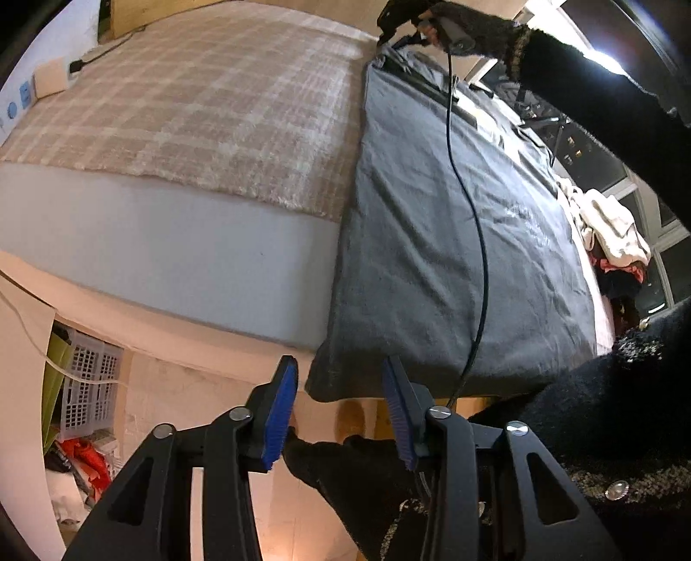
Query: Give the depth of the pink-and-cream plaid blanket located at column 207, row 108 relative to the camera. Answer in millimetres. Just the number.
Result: 156
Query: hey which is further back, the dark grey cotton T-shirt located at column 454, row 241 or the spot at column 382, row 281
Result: dark grey cotton T-shirt located at column 454, row 241
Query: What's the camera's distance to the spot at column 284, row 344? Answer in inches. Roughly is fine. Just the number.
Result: 5
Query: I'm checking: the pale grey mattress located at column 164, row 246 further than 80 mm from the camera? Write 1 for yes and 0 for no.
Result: 1
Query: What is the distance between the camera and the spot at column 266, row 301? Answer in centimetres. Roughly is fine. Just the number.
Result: 14
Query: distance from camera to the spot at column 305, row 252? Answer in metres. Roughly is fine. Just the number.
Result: 0.15
